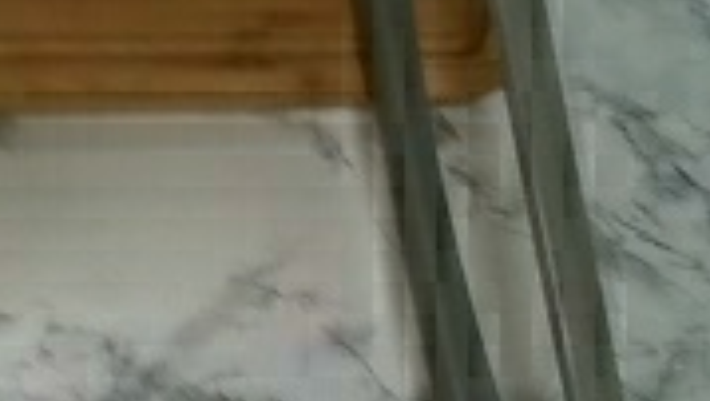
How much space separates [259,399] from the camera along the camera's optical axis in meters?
0.416

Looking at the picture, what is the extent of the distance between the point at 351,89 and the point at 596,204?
0.111 m

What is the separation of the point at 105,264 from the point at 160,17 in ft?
0.276

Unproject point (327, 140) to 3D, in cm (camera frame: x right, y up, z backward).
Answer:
(-1.0, 2.1, -43.6)

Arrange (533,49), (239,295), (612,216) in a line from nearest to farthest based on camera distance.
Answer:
(533,49), (239,295), (612,216)

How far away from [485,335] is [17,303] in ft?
0.544

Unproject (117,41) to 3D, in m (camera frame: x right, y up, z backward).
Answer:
(-0.078, 0.052, -0.396)

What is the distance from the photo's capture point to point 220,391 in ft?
1.350

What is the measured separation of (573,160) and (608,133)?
0.334 ft

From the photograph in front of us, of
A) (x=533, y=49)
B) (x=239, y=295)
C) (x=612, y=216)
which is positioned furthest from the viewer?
(x=612, y=216)

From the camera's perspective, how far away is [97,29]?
1.294 feet

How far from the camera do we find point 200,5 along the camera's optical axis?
407 mm

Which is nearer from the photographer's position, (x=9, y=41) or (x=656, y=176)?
(x=9, y=41)

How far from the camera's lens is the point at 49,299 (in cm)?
39.6

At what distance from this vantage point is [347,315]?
430mm

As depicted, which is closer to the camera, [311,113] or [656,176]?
[311,113]

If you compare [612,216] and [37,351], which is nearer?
[37,351]

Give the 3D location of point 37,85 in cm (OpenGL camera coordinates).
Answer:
(-10.2, 3.7, -38.6)

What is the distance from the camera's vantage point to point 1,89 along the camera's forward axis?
382mm

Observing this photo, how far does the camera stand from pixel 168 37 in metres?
0.402

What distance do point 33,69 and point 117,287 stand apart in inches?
3.05

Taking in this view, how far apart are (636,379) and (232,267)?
0.158 meters

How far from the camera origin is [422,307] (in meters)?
0.406
